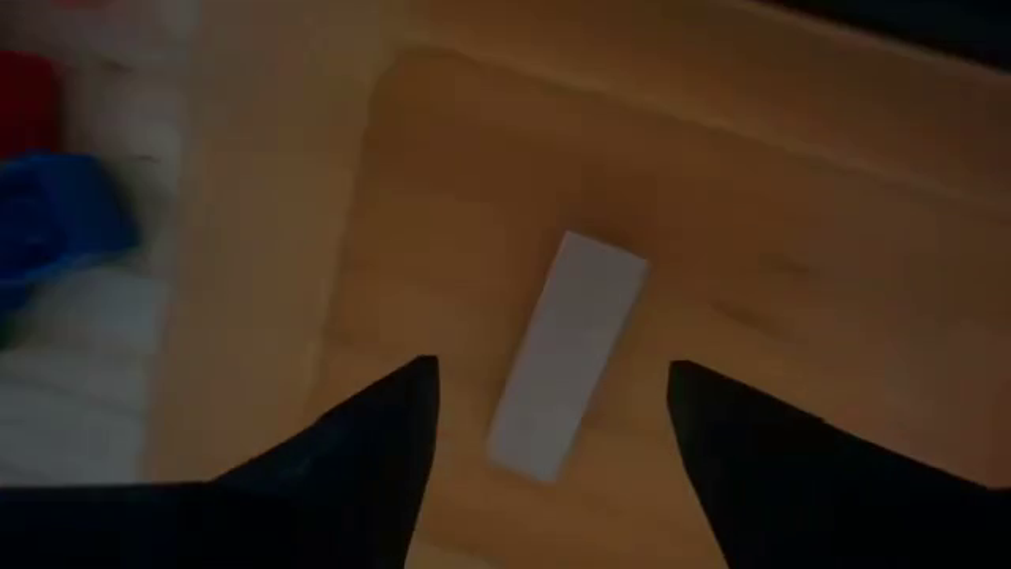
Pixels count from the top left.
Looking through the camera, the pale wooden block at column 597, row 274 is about 14.8cm away.
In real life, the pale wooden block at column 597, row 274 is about 7.6cm long.
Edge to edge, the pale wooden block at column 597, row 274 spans 2.5cm.
